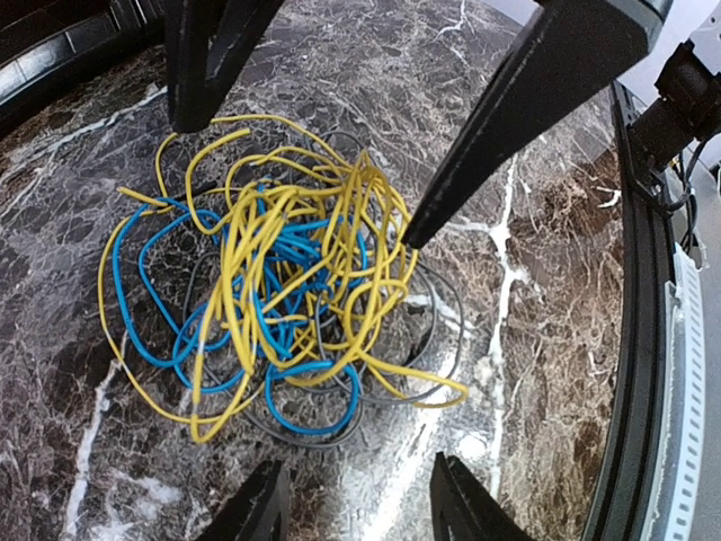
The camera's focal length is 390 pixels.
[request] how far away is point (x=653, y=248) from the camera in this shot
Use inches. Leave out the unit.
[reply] 10.8
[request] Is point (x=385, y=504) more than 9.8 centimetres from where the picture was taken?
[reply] yes
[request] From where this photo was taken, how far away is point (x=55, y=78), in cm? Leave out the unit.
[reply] 14.9
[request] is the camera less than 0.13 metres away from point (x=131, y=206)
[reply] no
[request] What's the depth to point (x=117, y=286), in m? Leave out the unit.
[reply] 0.141
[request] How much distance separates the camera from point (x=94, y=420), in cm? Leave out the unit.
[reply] 11.8
